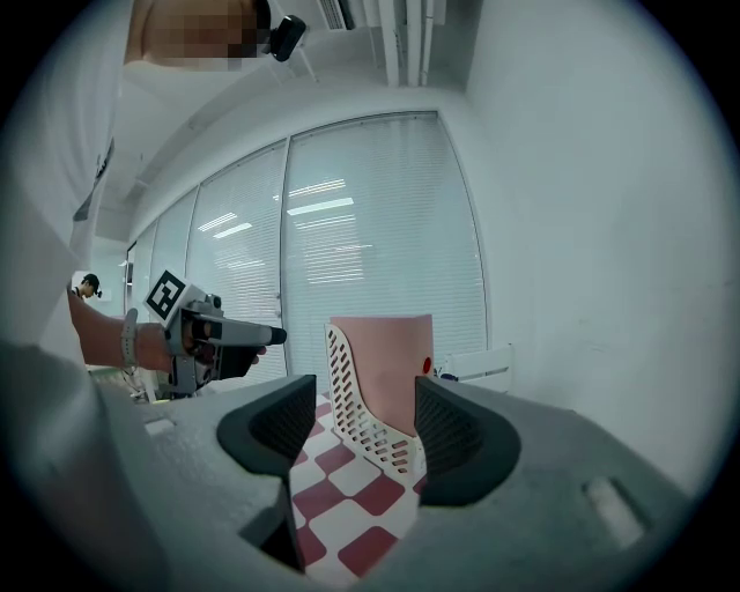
[request] depth from camera for the surface at (435, 278)
Round it. Tell me briefly.
[reply] Maybe 81cm.
[request] Which one is farther, camera-wise: the surface at (301, 271) or the surface at (516, 401)? Answer in a sentence.
[reply] That would be the surface at (301, 271).
[request] nearer the camera? the surface at (327, 194) or the surface at (390, 324)
Answer in a sentence.
[reply] That would be the surface at (390, 324).
[request] Which is the closer of the two, the surface at (316, 150) or the surface at (453, 291)? Answer in a sentence.
[reply] The surface at (453, 291) is nearer the lens.
[request] What's the straight distance from the surface at (390, 324) over to the surface at (435, 278)? Round it. Tell me briefly.
[reply] Close to 63cm.
